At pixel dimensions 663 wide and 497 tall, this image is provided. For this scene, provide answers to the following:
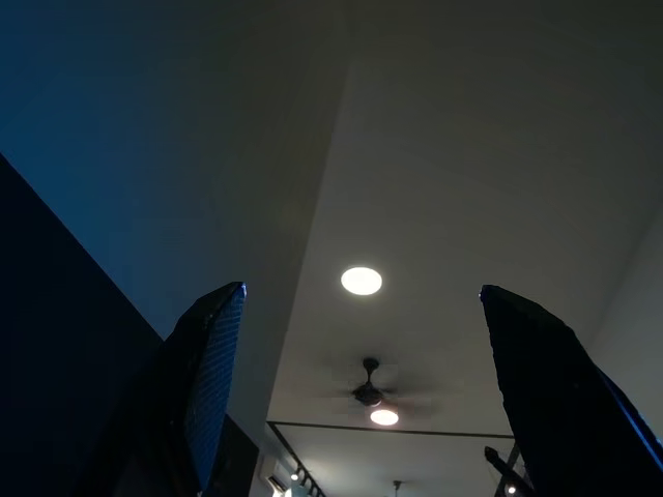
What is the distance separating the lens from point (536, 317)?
0.086 metres

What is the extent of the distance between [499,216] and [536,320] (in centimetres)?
83.2

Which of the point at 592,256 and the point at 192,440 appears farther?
the point at 592,256

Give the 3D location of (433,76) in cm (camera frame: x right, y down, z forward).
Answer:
(20.2, -34.6, 82.1)

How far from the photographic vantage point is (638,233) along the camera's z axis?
84.6 centimetres

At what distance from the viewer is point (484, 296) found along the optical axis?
10.7cm

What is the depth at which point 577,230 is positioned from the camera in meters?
0.852

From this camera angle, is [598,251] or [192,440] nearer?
[192,440]

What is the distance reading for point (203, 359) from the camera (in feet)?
0.245

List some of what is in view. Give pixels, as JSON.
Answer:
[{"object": "ceiling lamp", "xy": [359, 280]}]

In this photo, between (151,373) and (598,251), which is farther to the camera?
(598,251)

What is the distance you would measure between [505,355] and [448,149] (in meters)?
0.783

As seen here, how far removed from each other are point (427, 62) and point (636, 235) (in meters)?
0.558

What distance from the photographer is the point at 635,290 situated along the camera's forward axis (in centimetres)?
89.3

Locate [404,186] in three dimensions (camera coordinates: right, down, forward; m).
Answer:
(0.145, -0.126, 0.830)

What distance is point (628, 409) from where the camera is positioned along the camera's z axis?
6.3cm

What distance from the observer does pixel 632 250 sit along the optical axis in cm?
86.7
